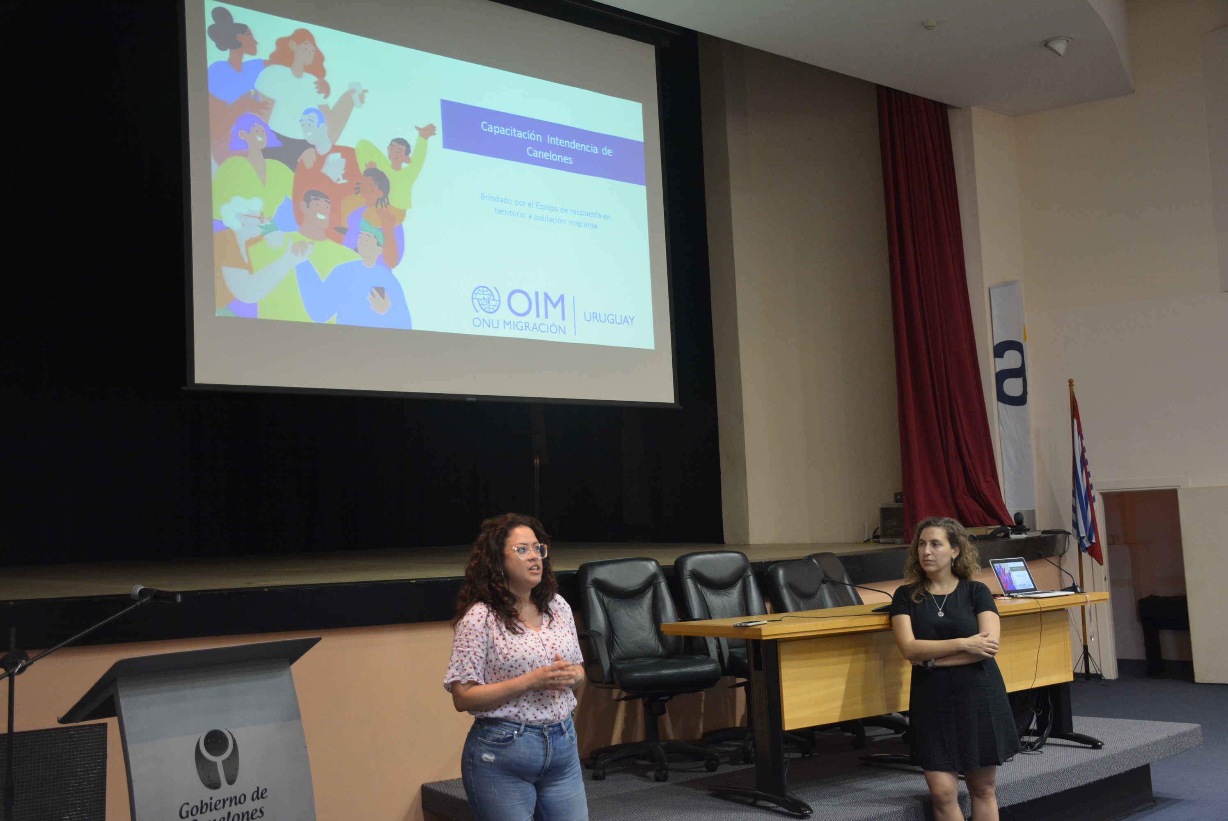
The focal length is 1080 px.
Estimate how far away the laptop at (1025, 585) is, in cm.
463.3
